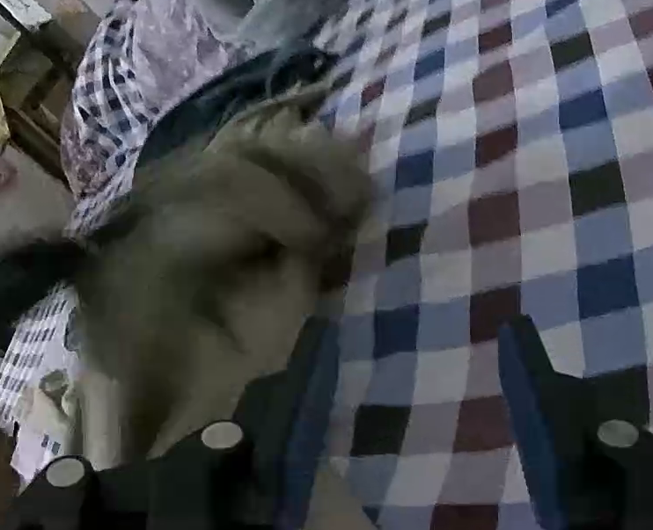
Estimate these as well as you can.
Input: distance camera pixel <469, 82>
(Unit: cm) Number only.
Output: 31.0
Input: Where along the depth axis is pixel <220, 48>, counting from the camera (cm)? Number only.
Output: 79.3
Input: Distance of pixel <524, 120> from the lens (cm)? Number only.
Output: 26.0
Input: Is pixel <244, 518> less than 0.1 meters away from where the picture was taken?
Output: yes
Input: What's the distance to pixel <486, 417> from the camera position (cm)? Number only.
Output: 19.5
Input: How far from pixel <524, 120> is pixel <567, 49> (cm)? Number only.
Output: 5.3
